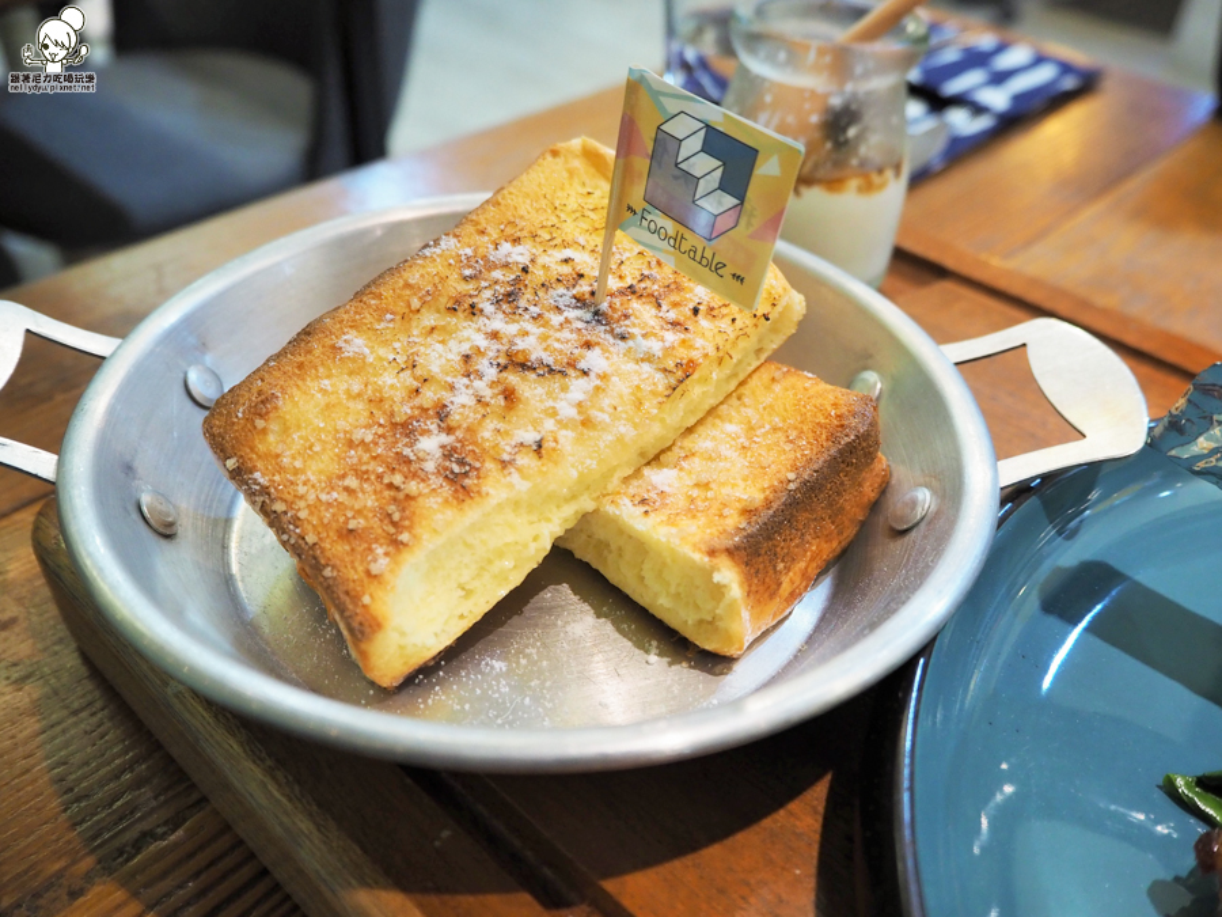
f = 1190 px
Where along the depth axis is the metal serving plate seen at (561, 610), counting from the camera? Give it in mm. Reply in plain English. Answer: From the viewpoint of this photo, the metal serving plate seen at (561, 610) is 242 mm away.
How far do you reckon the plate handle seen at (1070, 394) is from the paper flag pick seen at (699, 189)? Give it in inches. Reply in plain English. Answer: The vector from the plate handle seen at (1070, 394) to the paper flag pick seen at (699, 189) has a length of 3.5 in.
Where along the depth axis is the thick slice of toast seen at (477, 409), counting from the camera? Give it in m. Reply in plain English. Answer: The depth of the thick slice of toast seen at (477, 409) is 0.232 m.
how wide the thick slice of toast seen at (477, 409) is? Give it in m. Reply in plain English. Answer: Width-wise, the thick slice of toast seen at (477, 409) comes in at 0.061 m.
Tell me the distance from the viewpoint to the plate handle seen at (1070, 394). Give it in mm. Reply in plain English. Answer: The plate handle seen at (1070, 394) sits 246 mm from the camera.
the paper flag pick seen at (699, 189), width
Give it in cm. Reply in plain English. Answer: The estimated width of the paper flag pick seen at (699, 189) is 4.0 cm.
